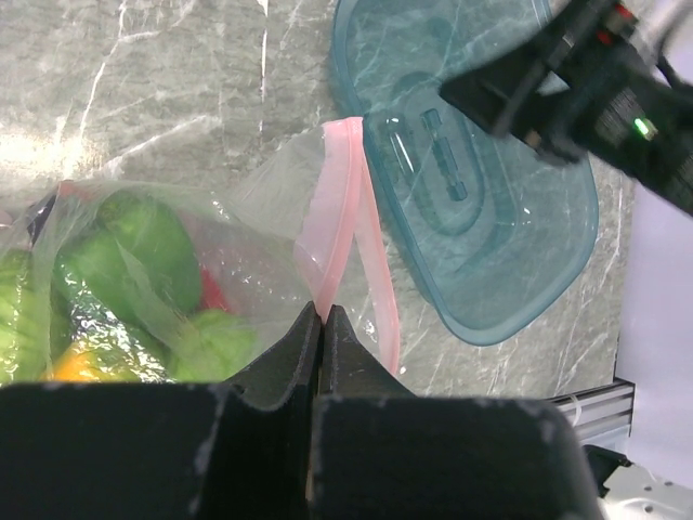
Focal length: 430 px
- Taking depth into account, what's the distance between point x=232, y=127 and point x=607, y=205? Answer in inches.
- about 21.8 in
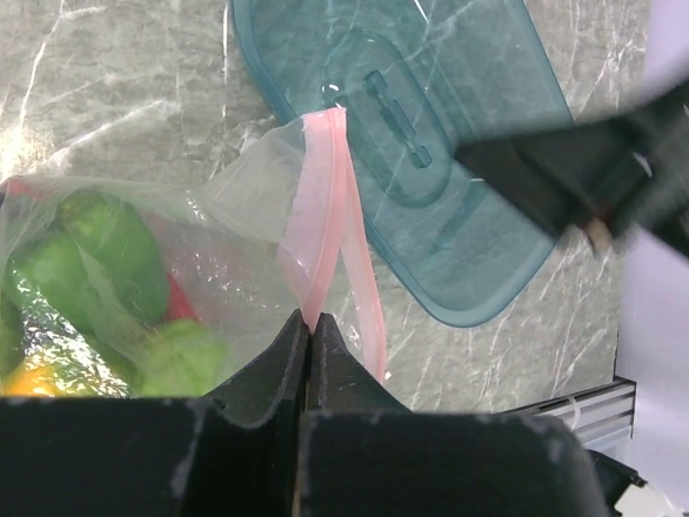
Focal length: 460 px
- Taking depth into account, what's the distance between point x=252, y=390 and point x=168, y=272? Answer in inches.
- about 8.3 in
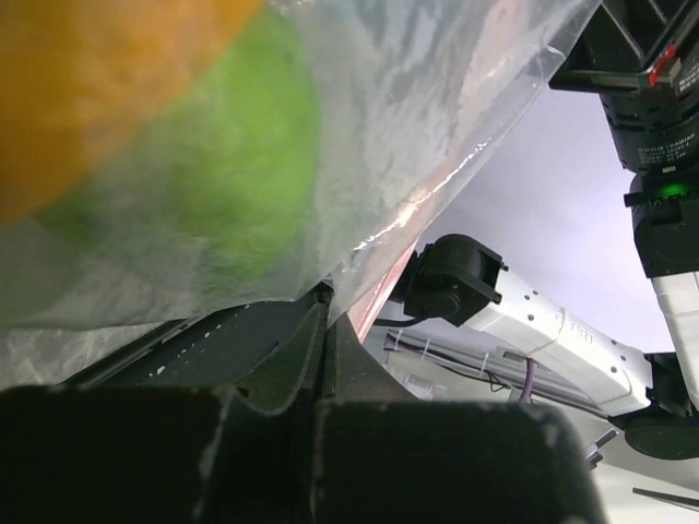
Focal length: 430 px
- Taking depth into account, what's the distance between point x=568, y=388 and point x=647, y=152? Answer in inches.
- about 21.5 in
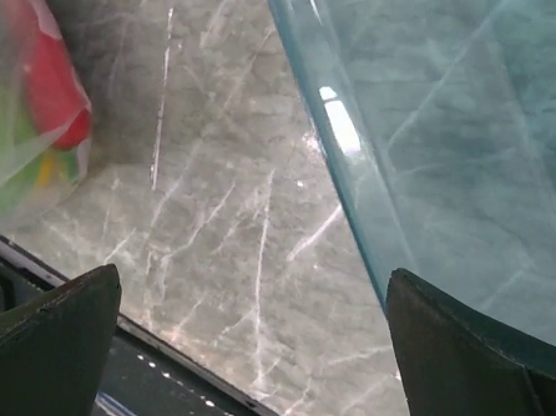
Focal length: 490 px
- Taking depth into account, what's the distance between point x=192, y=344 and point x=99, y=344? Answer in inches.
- about 7.6 in
